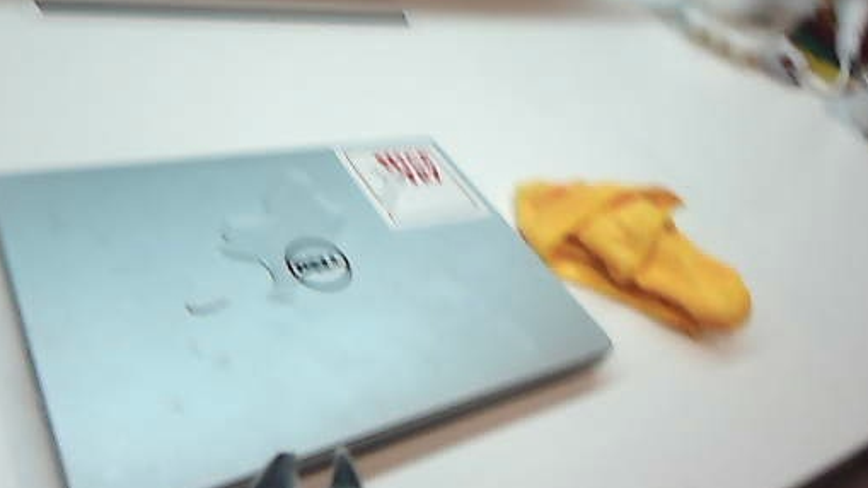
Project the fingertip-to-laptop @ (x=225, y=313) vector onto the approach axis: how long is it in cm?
26.1cm
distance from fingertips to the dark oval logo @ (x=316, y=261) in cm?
37.3cm
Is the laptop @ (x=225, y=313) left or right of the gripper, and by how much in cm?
8.1cm to the left
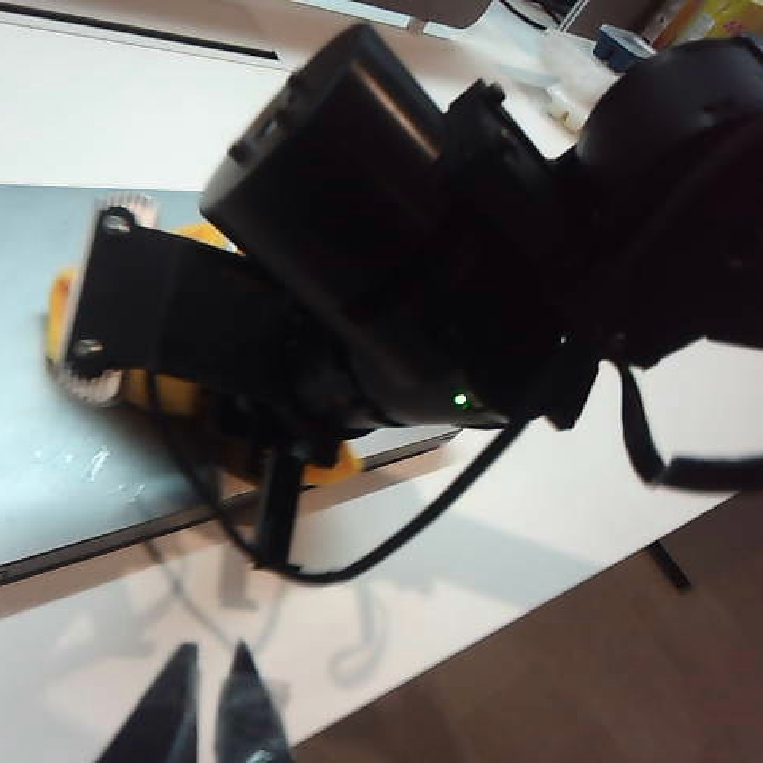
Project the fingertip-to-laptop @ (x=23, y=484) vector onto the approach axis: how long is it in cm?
18.5cm
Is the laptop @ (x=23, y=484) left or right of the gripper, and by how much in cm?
10.5cm to the left
